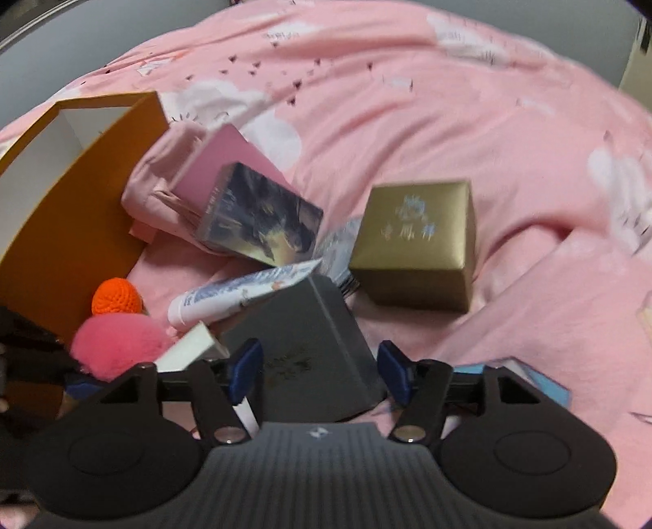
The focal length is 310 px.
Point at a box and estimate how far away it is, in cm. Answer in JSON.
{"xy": [413, 258], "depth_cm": 13.9}
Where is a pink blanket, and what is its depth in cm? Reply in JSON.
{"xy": [354, 96], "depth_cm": 30.9}
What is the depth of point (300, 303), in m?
0.145
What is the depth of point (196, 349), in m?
0.162
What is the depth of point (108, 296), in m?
0.188
